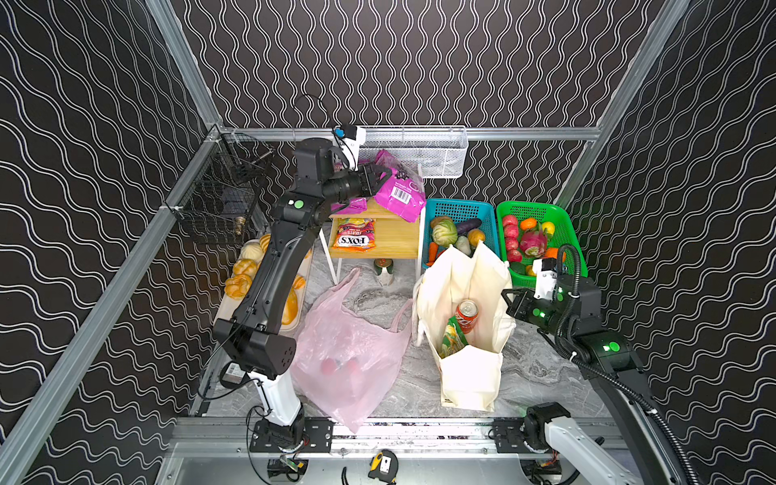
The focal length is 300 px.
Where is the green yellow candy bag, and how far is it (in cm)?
(454, 339), 82.3 cm
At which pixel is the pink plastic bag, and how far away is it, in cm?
(350, 360), 88.2 cm
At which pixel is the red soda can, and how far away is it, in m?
(467, 310), 0.862 m
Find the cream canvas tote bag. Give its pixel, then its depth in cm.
(469, 378), 66.5 cm
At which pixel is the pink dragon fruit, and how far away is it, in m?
(532, 242), 1.056 m
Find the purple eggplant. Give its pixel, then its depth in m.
(462, 228), 1.158 m
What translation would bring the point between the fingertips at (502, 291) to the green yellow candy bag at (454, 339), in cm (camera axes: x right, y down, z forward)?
-9.5, 14.3, 9.4
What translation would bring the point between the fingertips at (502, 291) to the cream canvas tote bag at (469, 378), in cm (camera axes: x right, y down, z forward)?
-9.5, 18.4, -6.5
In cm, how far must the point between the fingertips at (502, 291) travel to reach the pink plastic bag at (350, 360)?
47.1
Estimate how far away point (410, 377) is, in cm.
85.8
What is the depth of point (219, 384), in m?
0.834
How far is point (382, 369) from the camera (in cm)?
83.9
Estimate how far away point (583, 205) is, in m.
1.065
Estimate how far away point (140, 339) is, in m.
0.661
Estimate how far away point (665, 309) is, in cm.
71.8
